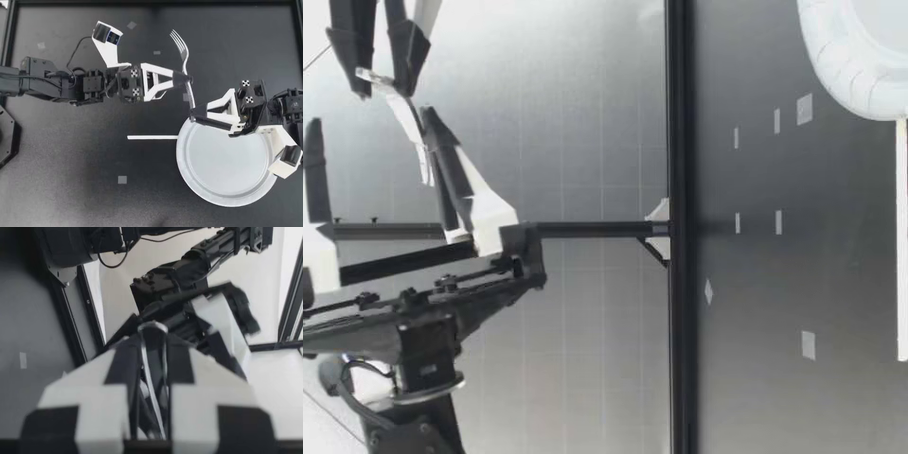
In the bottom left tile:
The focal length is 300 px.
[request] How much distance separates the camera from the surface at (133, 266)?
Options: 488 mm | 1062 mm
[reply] 1062 mm
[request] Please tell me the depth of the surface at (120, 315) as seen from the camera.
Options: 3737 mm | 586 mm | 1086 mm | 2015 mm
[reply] 1086 mm
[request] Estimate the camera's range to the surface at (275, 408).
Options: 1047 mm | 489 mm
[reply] 1047 mm
